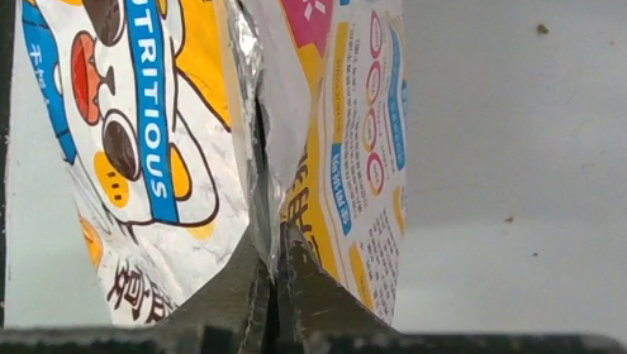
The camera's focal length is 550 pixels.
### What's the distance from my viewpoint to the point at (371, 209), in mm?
roughly 215 mm

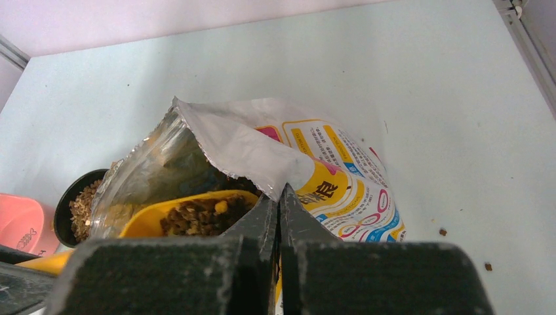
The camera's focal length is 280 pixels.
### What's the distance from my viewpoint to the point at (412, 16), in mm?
roughly 568 mm

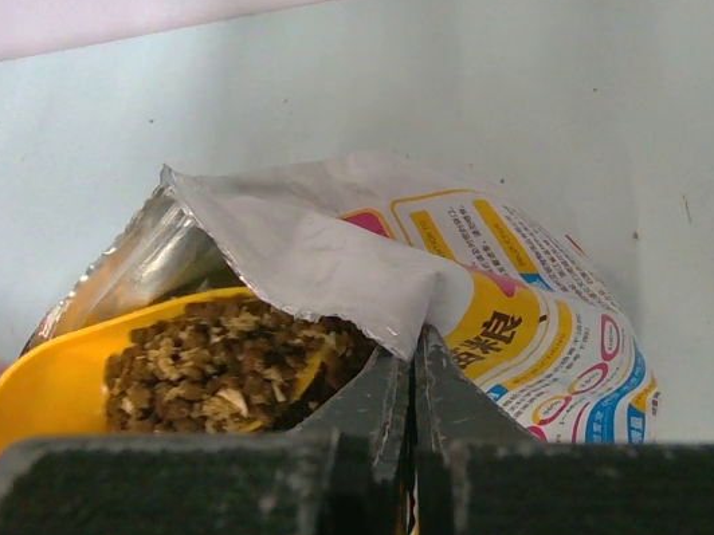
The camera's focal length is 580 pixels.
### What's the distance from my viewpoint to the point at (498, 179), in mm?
roughly 492 mm

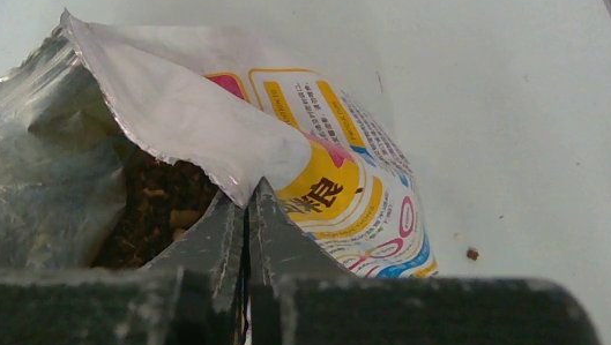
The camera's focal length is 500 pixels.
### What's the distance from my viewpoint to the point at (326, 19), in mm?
roughly 533 mm

